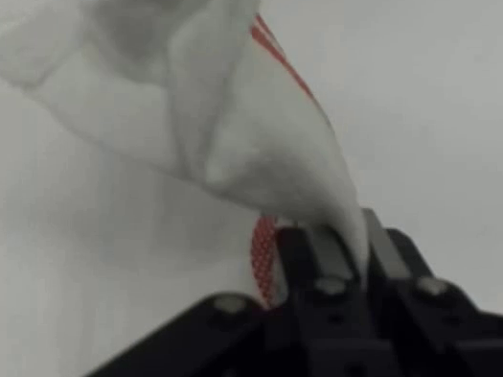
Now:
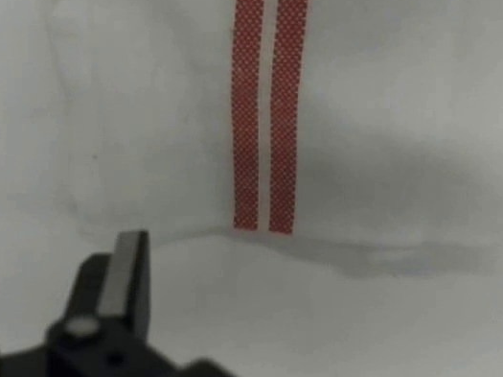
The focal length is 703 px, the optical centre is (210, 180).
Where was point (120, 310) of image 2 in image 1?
on the gripper
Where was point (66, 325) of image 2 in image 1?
on the gripper
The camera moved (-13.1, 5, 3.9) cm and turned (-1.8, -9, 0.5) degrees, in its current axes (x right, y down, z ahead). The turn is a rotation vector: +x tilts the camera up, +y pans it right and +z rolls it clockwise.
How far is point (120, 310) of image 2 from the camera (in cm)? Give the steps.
Match in image 1: it moves with the camera, so can't triangulate
Depth by eye ≈ 12.2 cm
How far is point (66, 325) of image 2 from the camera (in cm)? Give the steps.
Match in image 1: it moves with the camera, so can't triangulate
Depth by eye ≈ 11.3 cm
